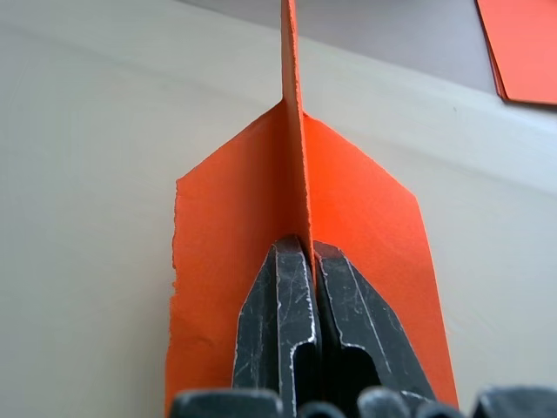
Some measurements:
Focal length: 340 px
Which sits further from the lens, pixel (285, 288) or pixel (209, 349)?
pixel (209, 349)

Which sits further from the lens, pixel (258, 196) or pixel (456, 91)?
pixel (456, 91)

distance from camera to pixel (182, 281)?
0.117 meters

